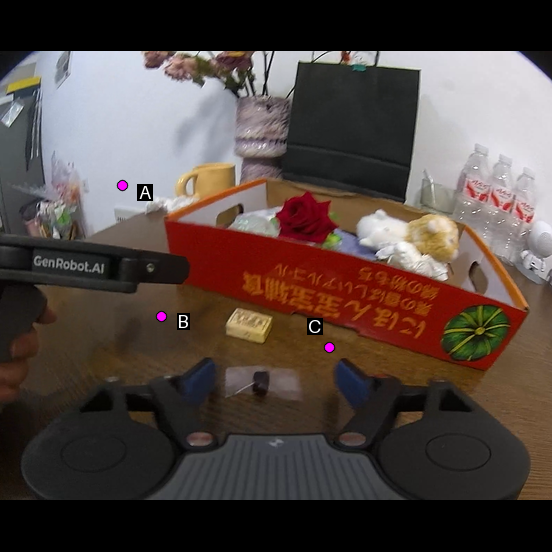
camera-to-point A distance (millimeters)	1008
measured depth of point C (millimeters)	193
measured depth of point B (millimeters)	215
